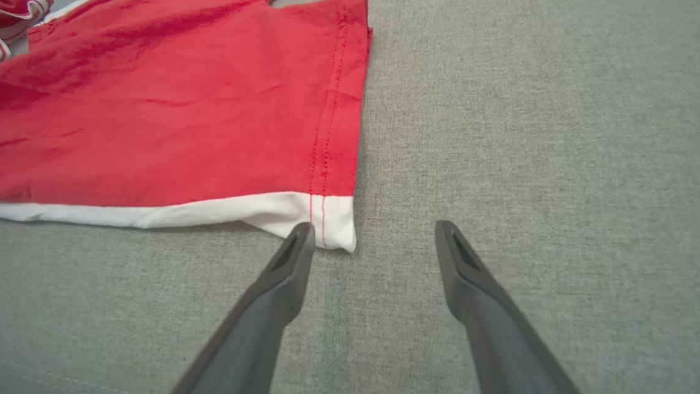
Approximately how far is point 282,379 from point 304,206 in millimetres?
64

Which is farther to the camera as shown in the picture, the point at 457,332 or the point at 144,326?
the point at 144,326

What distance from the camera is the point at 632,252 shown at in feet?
0.321

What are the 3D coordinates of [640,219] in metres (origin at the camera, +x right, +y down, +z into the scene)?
(0.105, 0.008, 0.102)

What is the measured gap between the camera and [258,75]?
17.0 cm

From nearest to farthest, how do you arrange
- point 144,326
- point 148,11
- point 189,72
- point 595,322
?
point 595,322, point 144,326, point 189,72, point 148,11

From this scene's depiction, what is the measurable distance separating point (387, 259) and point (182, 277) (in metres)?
0.088

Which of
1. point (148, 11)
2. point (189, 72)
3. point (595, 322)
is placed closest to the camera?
point (595, 322)

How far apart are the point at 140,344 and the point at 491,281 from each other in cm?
13.5

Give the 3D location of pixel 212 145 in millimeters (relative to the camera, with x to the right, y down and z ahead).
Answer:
(-69, -26, 155)

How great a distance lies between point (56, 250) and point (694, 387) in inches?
10.39

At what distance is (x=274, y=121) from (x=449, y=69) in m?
0.091

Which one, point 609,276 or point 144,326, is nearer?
point 609,276

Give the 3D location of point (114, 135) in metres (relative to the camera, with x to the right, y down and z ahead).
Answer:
(-0.133, -0.035, 0.174)

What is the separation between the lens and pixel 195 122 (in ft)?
0.545

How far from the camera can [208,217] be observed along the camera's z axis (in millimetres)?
136

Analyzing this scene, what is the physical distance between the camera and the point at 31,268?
152 mm

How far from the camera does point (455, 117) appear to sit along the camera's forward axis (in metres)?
0.137

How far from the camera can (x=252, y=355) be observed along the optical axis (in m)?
0.064

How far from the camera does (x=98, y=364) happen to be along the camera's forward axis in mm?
121

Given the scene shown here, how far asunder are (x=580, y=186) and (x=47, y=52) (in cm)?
32.3

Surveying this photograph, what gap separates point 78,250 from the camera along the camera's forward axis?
0.149 metres

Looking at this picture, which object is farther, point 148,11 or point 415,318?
point 148,11
